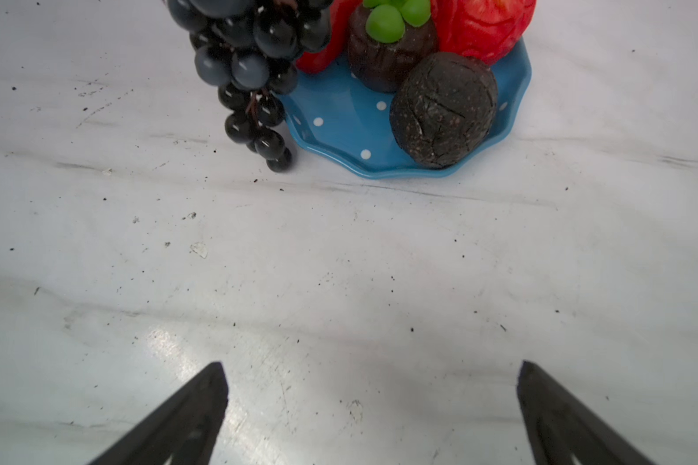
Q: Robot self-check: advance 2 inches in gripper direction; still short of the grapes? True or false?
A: True.
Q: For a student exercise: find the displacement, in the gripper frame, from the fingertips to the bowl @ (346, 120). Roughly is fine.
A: 1 inch left, 2 inches up, 6 inches forward.
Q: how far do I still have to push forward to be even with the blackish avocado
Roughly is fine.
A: About 4 inches.
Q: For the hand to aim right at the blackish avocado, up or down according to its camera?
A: Up.
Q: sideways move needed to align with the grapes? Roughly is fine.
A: 2 inches left.
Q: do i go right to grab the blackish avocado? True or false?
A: True.
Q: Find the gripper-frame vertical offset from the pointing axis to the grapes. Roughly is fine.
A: 4 inches up.
